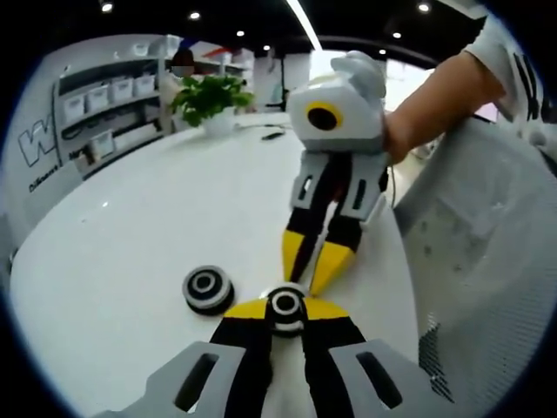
Quick check: how far is the wheel at column 287, row 305 from the spot at pixel column 244, row 248? Reply in plain English.
=> They're about 8.7 cm apart.
Tell which is farther away: the spot at pixel column 244, row 248 or the wheel at column 287, row 305. Reply in plain English.
=> The spot at pixel column 244, row 248 is the farther one.
Is the spot at pixel column 337, row 246 less than 7 cm away from where the picture was taken? Answer yes or no.
=> no
The spot at pixel column 265, row 255 is how far from the camera? Reply in plain English.
=> 18.4 cm.
distance from camera to the spot at pixel column 277, row 360? Reply in plain English.
=> Looks like 10.0 cm.
Is the spot at pixel column 390, row 351 nearer to the point the photo was taken from than the spot at pixel column 175, row 276? Answer yes or no.
=> yes
Is the spot at pixel column 388, row 155 more distant from the camera than 20 cm? Answer yes or no.
=> no
